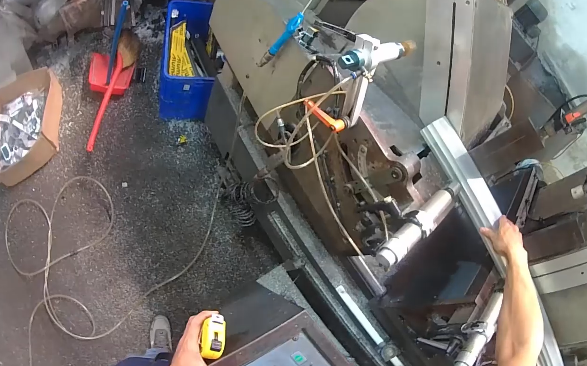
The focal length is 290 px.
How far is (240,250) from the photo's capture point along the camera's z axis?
1485mm

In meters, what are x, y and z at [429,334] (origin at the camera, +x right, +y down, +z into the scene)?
(0.312, 0.386, 0.589)

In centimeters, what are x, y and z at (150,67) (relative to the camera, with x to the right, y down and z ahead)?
(-95.1, -69.4, 160.3)

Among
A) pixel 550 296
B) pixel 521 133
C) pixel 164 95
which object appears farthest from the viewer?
pixel 164 95

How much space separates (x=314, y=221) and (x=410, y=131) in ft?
1.458

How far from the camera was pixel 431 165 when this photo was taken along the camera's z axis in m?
0.627

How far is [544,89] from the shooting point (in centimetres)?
112.0

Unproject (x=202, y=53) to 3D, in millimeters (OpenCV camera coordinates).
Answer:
(-627, -814, 1698)

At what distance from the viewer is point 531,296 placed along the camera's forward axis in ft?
1.101

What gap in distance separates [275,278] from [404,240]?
2.434ft

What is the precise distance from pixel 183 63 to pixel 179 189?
2.301 ft

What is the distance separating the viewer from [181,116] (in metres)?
1.587

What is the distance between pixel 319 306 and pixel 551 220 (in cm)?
125.3

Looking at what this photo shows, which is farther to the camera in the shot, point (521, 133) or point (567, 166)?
point (567, 166)

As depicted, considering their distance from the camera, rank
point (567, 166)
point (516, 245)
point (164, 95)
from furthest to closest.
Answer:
point (567, 166)
point (164, 95)
point (516, 245)

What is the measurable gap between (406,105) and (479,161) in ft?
0.831

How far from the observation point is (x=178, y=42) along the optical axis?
56.49 inches

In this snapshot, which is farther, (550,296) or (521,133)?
(550,296)

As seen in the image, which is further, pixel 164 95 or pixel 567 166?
pixel 567 166

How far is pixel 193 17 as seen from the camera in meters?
1.613

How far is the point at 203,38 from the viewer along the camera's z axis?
5.660 ft

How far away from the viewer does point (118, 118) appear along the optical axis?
1420mm

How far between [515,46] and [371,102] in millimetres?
1399
